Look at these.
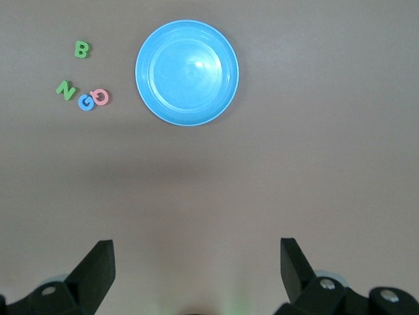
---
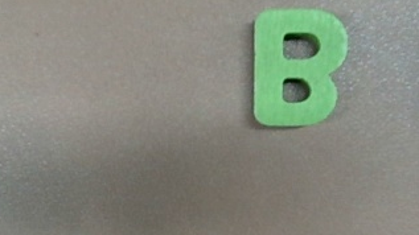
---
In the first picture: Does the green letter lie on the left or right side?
left

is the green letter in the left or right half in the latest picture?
right

